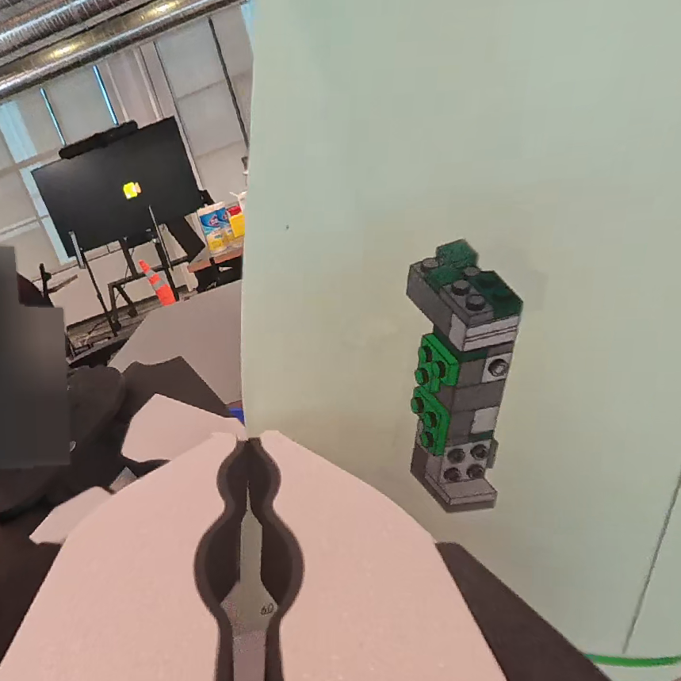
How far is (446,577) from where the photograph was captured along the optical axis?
87 mm

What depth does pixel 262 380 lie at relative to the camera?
0.451 ft

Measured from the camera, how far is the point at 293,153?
133mm

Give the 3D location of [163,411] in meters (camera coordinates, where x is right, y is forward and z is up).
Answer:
(-0.062, 0.211, -0.025)

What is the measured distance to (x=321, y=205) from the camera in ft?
0.437

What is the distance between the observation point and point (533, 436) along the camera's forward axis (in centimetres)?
14.1

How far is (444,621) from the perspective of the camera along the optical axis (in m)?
0.079

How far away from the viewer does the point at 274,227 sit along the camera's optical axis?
0.442ft

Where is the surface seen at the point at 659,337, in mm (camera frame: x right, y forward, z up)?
(60, 138, -2)

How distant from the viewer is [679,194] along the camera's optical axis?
0.135 meters

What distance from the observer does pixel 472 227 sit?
134mm
